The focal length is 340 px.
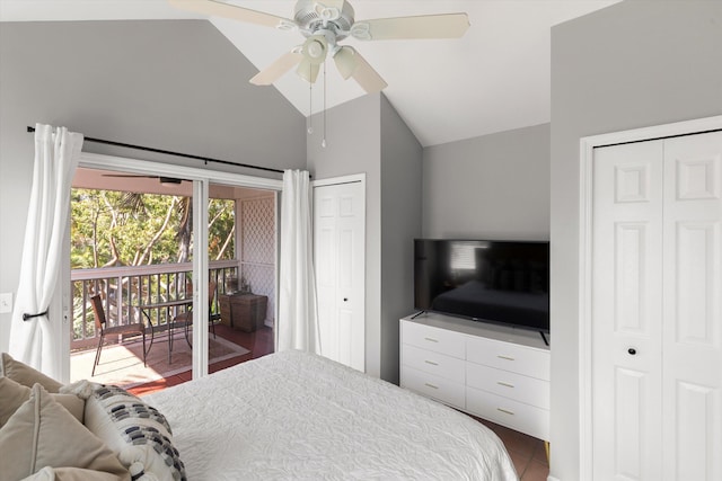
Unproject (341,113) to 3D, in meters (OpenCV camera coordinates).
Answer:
(-0.20, -1.29, 3.38)

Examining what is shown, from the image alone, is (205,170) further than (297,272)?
No

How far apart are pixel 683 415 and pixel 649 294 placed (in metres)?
0.63

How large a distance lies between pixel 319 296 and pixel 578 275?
240cm

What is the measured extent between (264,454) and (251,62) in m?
3.20

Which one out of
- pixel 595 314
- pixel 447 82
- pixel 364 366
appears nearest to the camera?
pixel 595 314

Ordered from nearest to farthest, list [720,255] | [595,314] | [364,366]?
[720,255], [595,314], [364,366]

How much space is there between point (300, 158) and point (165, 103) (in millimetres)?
1361

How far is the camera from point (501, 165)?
306 cm

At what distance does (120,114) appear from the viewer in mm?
2439

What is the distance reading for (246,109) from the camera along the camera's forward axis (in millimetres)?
3201

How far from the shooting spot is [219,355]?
10.5 feet

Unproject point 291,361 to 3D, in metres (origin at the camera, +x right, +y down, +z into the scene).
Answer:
(-0.45, 0.79, 2.19)

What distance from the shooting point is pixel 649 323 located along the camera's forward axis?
1.84 metres

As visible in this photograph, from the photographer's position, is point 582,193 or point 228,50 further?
point 228,50

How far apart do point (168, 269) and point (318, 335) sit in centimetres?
160

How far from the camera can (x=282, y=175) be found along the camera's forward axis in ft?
11.4

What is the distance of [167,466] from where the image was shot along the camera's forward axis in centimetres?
104

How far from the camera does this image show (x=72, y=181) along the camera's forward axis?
2.30 metres

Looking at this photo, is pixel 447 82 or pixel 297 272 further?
pixel 297 272

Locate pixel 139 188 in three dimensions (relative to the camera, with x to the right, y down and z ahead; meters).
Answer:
(-1.78, -0.42, 2.69)

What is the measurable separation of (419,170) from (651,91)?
1.97m

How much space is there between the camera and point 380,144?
3.05 metres
